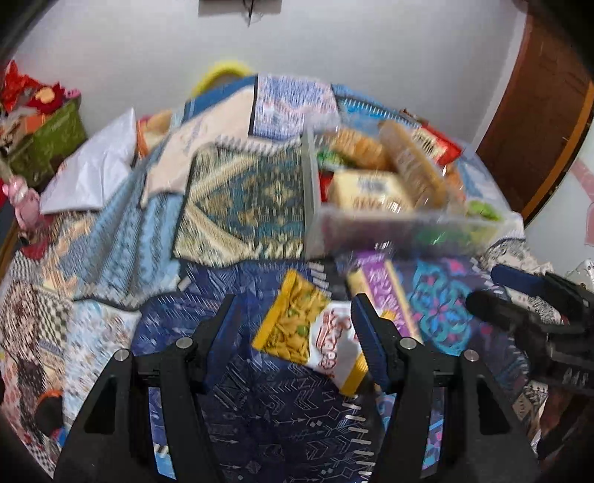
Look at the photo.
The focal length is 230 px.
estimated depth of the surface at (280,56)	0.928 meters
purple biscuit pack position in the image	(386,294)
